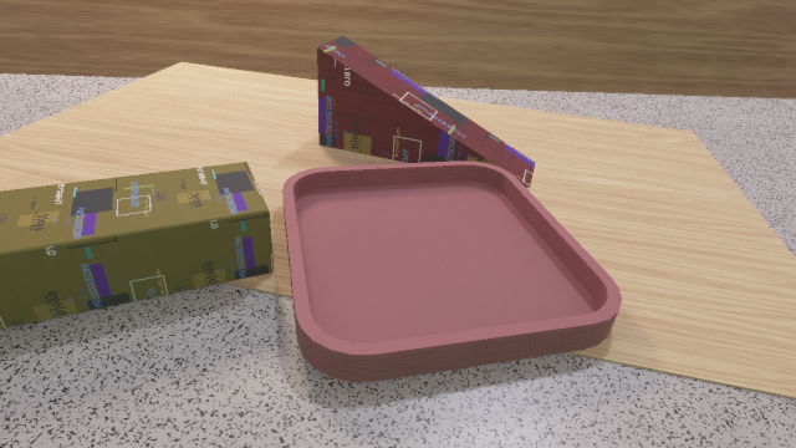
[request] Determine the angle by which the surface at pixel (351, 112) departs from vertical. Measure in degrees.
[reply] 0°.
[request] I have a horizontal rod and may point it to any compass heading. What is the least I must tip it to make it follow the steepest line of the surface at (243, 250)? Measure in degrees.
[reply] 90°.
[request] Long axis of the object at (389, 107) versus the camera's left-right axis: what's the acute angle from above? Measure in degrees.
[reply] 18°.
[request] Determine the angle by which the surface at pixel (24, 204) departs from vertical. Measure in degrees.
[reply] 90°.
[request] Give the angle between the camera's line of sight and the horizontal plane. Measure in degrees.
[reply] 32°.
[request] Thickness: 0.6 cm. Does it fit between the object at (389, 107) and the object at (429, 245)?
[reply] Yes.
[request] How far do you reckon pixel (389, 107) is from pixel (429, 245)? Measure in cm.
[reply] 13.5 cm.
